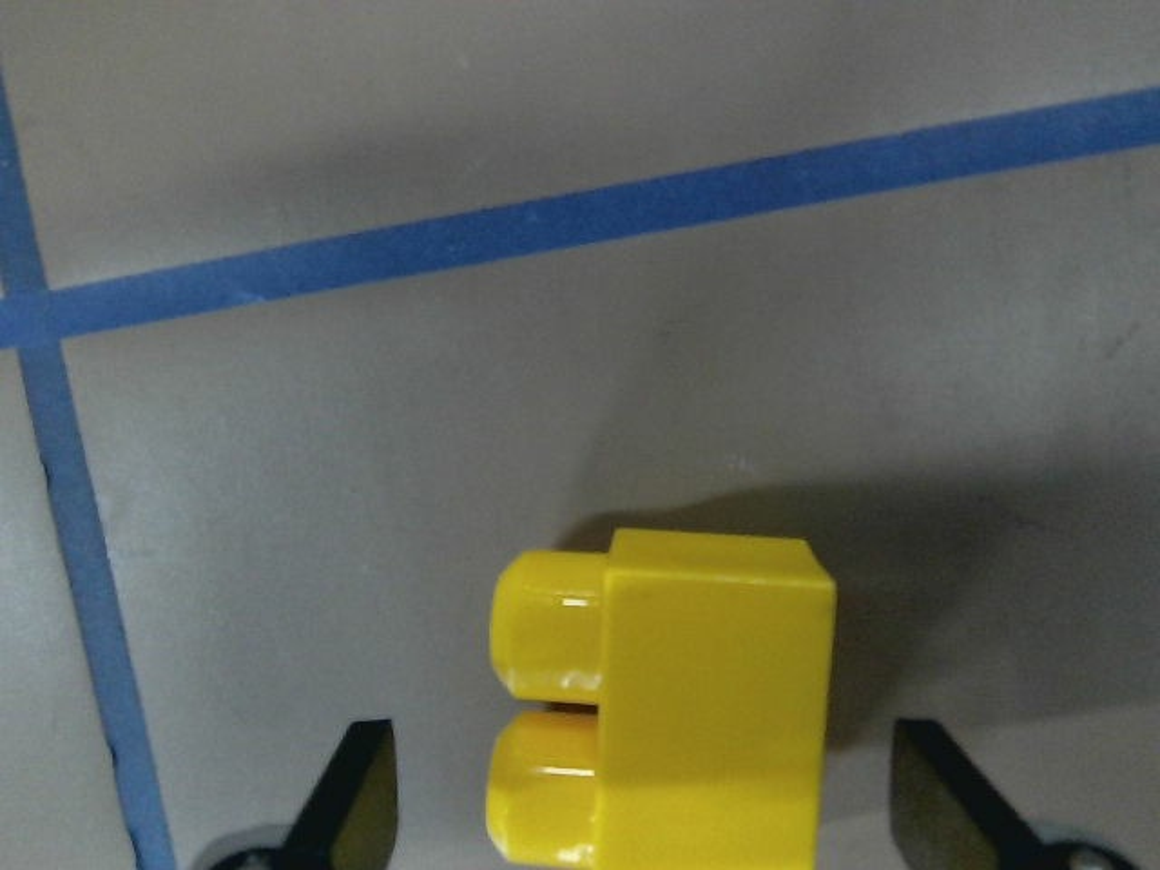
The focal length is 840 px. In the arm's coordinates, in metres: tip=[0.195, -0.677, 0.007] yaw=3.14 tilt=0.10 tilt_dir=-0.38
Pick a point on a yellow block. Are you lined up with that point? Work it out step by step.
Yellow block: pixel (695, 638)
Spot straight below the gripper: (649, 739)
Gap right in the picture: about 0.008 m
Gap up in the picture: about 0.027 m
Picture right, in the arm's axes = (cos(yaw), sin(yaw)) = (cos(3.14), sin(3.14)) = (-1.000, 0.002)
Picture up, in the arm's axes = (-sin(yaw), cos(yaw)) = (-0.002, -1.000)
Move = gap right * picture right + gap up * picture up = 0.008 * (-1.000, 0.002) + 0.027 * (-0.002, -1.000) = (-0.008, -0.027) m
Goal = tip + move = (0.195, -0.677) + (-0.008, -0.027) = (0.187, -0.704) m
Distance to move = sqrt((-0.008)^2 + (-0.027)^2) = 0.028 m
Lined up (within 0.02 m)? 0.028 >= 0.02, so no
